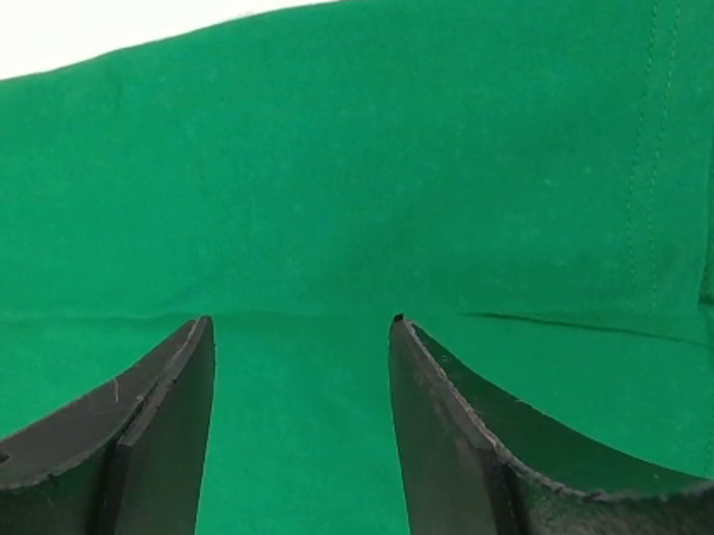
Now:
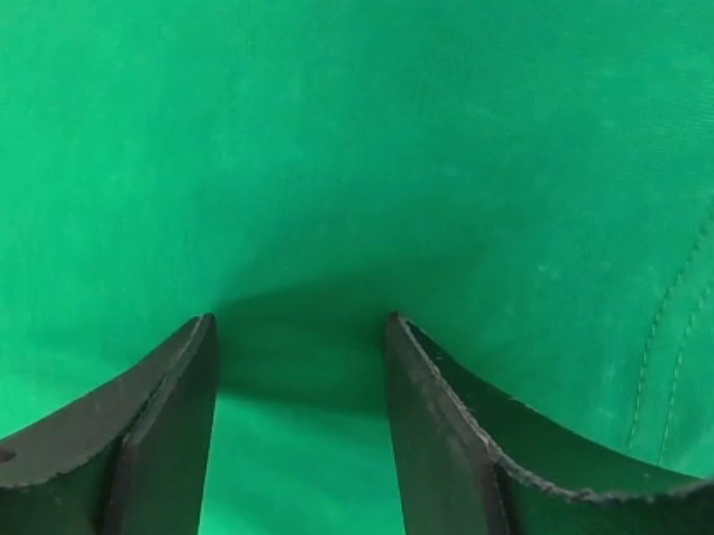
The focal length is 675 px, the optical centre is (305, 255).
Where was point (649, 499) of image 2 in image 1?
on the gripper
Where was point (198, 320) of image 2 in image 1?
on the gripper
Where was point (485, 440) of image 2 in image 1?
on the gripper
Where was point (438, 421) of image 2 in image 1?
on the gripper
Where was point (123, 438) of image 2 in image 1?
on the gripper
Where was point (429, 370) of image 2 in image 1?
on the gripper
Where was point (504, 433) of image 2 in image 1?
on the gripper
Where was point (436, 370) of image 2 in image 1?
on the gripper
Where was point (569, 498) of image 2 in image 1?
on the gripper
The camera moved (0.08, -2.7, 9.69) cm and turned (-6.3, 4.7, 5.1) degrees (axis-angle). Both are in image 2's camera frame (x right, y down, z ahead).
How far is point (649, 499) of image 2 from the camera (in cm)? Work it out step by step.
In image 1: it moves with the camera, so can't triangulate
Depth by eye ~ 4.2 cm
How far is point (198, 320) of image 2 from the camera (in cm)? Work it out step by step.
In image 1: it moves with the camera, so can't triangulate
Depth by eye ~ 14.0 cm
